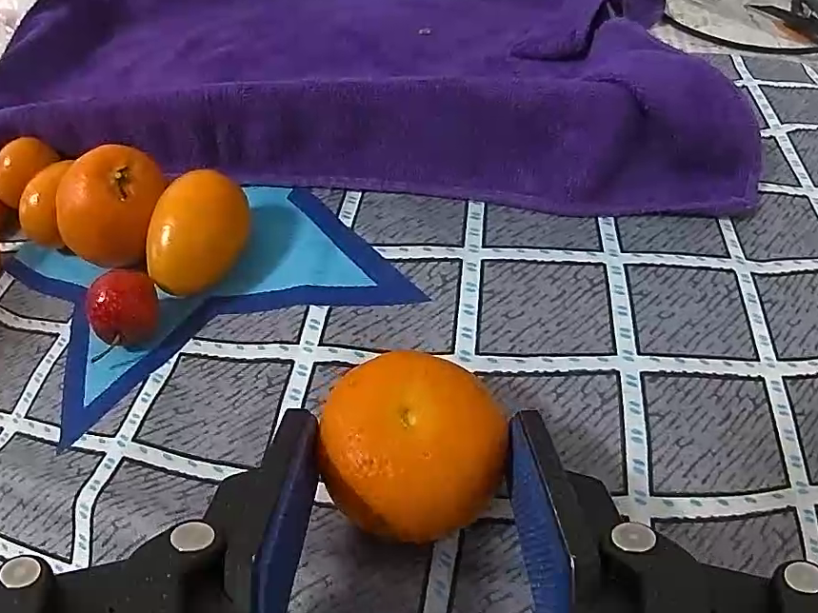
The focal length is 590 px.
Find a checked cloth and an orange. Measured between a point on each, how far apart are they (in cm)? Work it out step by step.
Checked cloth: pixel (734, 448), depth: about 12.3 cm
Orange: pixel (410, 444), depth: about 10.2 cm
Gap across the image: about 7.9 cm
Depth gap = 12.3 - 10.2 = 2.1 cm
Total distance = sqrt(gap across the image^2 + depth gap^2) = sqrt(7.9^2 + 2.1^2) = 8.2 cm
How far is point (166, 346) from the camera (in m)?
0.162
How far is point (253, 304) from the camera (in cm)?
17.1
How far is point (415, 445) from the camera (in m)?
0.102
